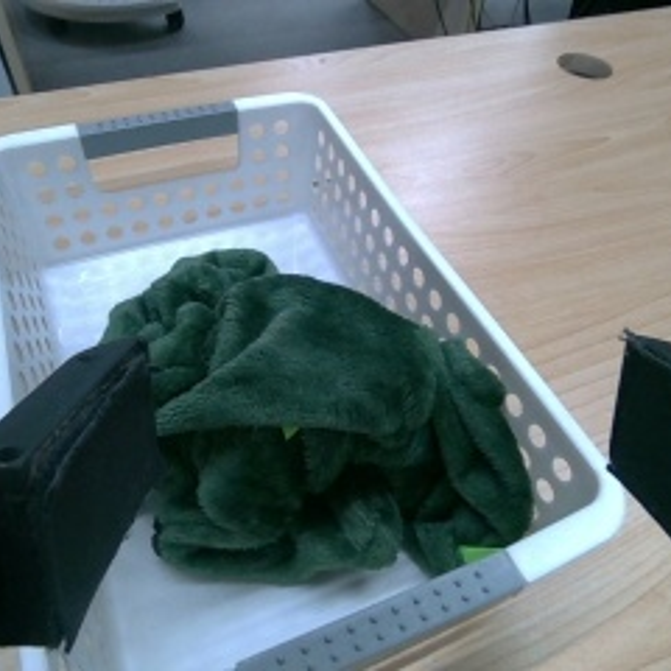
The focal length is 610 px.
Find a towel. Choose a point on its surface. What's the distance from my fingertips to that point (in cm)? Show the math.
Where the fingertips would meet: pixel (373, 376), depth ≈ 11.4 cm
Towel: pixel (317, 406), depth ≈ 18.2 cm
Ahead = object depth − fingertip depth = 18.2 − 11.4 = 6.8 cm
Right of the fingertips ≈ -1.1 cm
Down from the fingertips ≈ 1.4 cm
Total distance = √(ahead² + right² + down²) = √(6.8² + (-1.1)² + 1.4²) = 7.0 cm
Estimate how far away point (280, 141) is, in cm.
33.2
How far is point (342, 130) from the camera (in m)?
0.303
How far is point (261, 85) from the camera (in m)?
0.477
